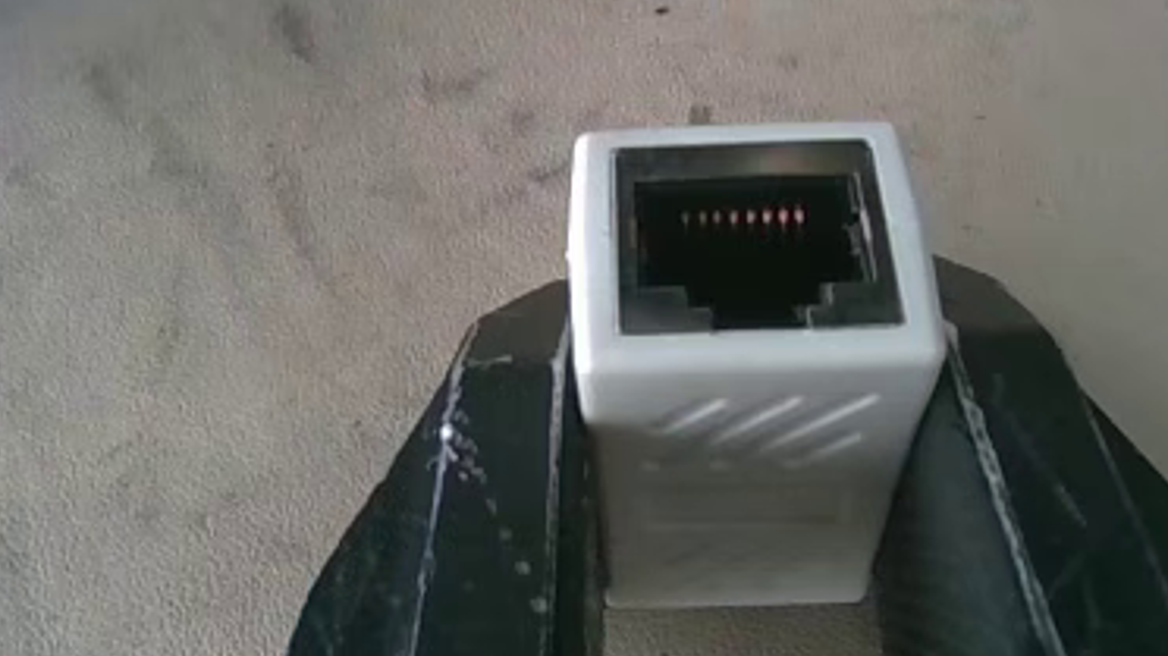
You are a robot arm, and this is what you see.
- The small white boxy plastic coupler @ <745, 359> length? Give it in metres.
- Estimated 0.034 m.
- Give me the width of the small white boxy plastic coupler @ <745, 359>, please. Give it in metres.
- Approximately 0.021 m.
